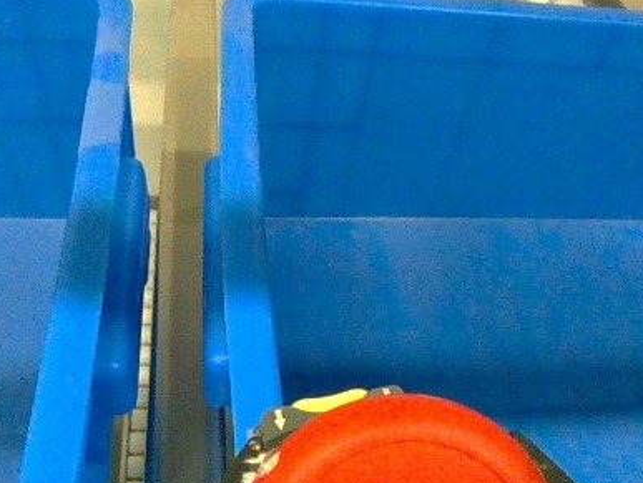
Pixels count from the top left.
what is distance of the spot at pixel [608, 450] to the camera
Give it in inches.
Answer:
about 14.8 in
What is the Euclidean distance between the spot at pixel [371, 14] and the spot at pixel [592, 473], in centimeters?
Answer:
about 27.3 cm
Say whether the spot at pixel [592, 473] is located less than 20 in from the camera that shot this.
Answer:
yes
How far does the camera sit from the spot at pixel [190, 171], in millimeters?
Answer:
about 457 mm
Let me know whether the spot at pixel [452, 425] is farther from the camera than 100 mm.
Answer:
no
